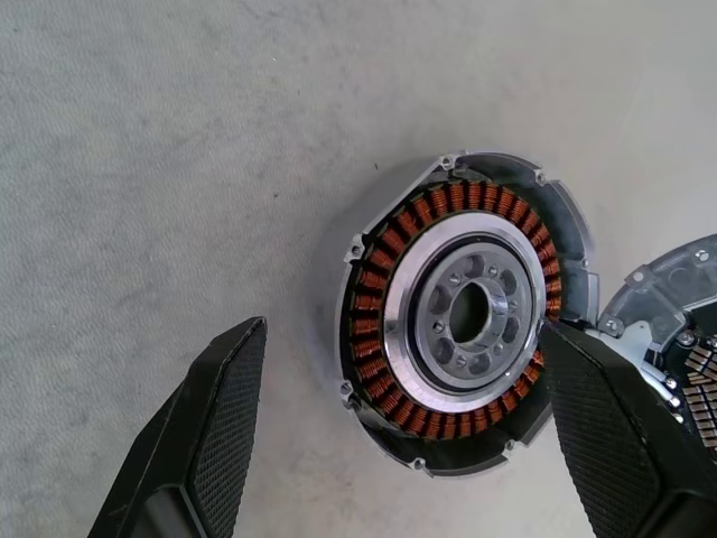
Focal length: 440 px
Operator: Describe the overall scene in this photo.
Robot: A round, open metal housing with a ring of wire coils and a silver hub sits on a plain grey surface. Two dark gripper fingers reach in from the bottom of the view. Part of another grey metal assembly is visible at the right edge.
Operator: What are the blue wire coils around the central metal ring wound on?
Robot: The coils around the central metal ring are copper-orange rather than blue, and they are wound on the teeth of a ring-shaped core.
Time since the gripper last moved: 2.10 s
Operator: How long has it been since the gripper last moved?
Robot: 2.10 s
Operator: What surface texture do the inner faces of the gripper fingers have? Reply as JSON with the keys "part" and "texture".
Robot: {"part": "gripper fingers", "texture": "fine ridged or grid-like"}
Operator: please estimate depth for pixel (373, 72)
Use mm.
Robot: The camera is 144 mm from pixel (373, 72).
Operator: How far from the camera would you say the motor housing at pixel (458, 326) is in mm?
Robot: 145 mm, roughly.
Operator: Let me know the depth of pixel (90, 147). Use mm.
Robot: I'd estimate 105 mm.
